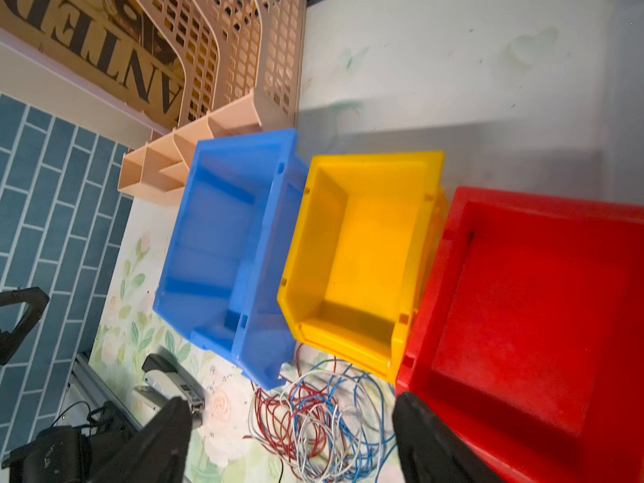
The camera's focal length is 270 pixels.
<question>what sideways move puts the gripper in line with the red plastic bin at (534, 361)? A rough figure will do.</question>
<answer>right 20 centimeters</answer>
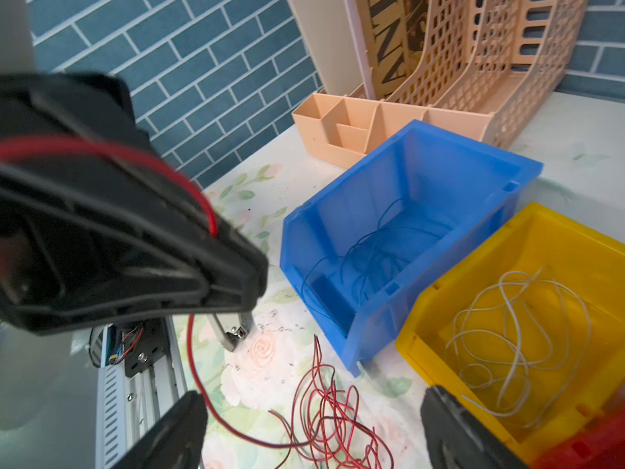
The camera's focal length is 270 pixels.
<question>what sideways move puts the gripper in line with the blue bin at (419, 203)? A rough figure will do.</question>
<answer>right 16 centimeters</answer>
